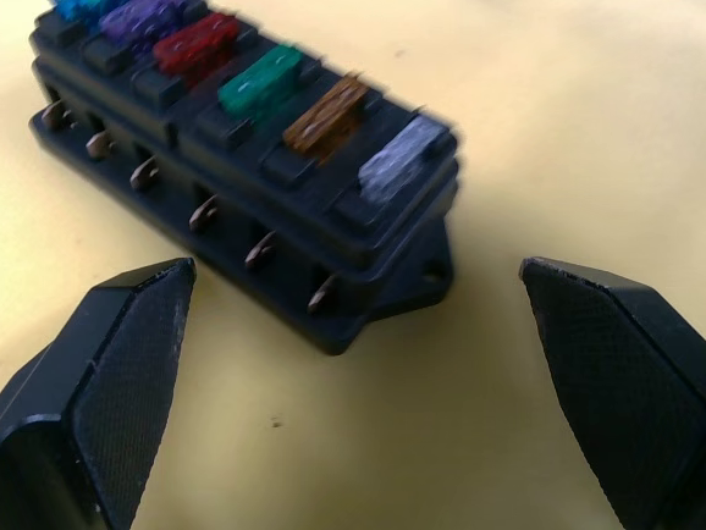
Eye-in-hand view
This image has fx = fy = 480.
width of the red fuse @ column 199, row 48?
Answer: 11mm
Could you work out the distance between the red fuse @ column 199, row 48 and the purple fuse @ column 150, row 16?
Answer: 17mm
